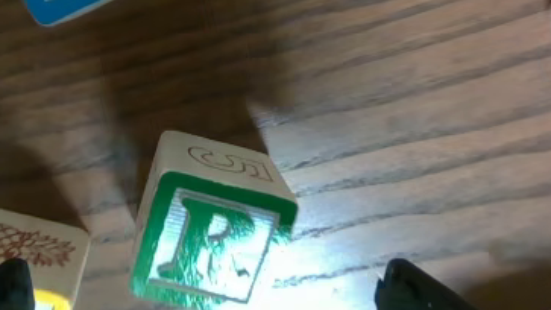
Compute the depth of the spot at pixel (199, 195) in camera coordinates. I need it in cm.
10.0 cm.

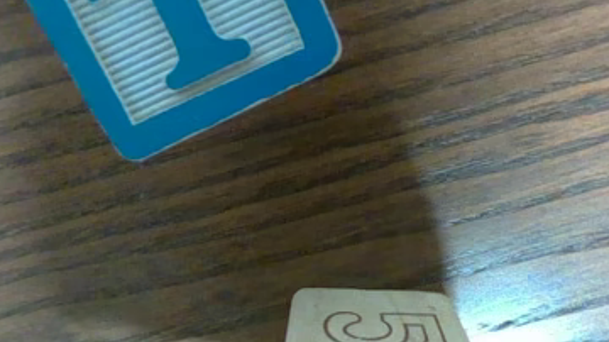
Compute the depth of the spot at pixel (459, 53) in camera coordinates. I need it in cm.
9.4 cm.

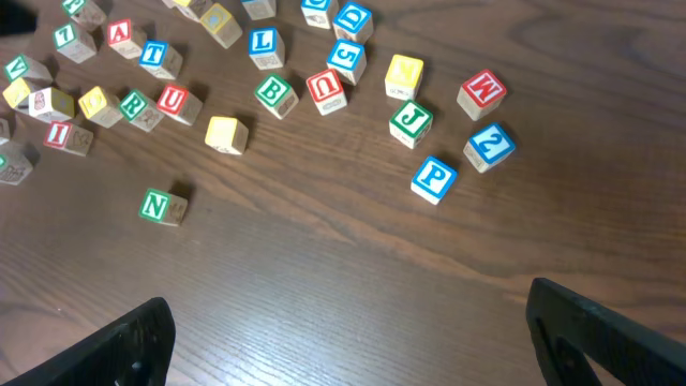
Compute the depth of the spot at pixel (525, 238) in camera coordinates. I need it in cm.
31.3 cm.

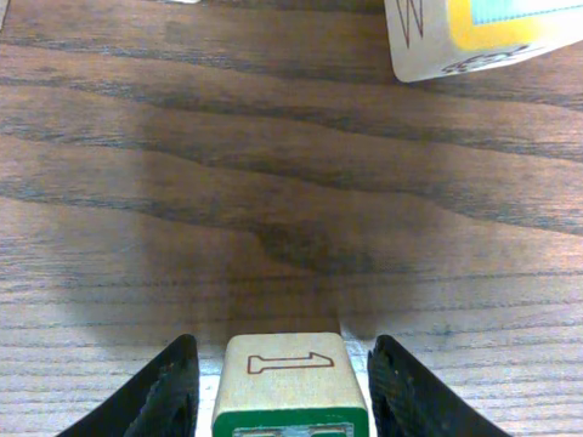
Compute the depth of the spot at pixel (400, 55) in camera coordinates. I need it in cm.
8.7 cm.

